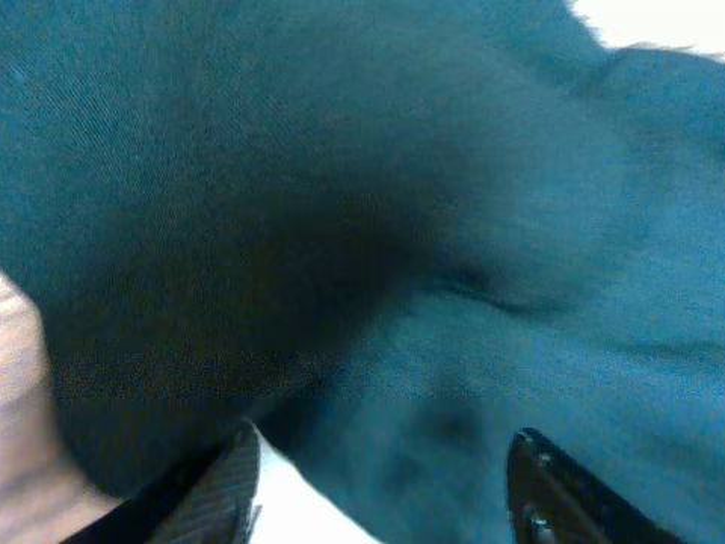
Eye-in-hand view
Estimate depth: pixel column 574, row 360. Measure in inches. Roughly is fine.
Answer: 5 in.
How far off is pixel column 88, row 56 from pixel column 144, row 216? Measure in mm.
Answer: 36 mm.
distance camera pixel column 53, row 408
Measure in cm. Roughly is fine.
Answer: 11 cm.
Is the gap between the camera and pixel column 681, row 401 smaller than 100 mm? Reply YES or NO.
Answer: NO.
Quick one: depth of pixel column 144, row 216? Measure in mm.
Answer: 111 mm.
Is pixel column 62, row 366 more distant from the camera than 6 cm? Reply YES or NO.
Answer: YES.
